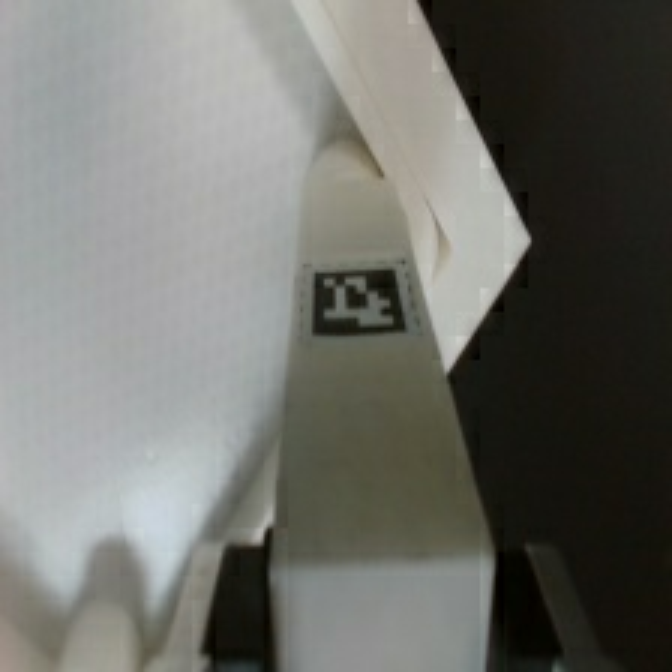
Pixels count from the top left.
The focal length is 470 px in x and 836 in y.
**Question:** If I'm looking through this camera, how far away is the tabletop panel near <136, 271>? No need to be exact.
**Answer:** 190 millimeters

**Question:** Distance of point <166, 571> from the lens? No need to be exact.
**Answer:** 223 millimeters

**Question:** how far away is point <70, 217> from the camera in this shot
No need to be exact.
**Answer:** 183 millimeters

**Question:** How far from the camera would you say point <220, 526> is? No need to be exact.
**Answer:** 220 millimeters

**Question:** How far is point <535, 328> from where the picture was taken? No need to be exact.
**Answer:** 211 millimeters

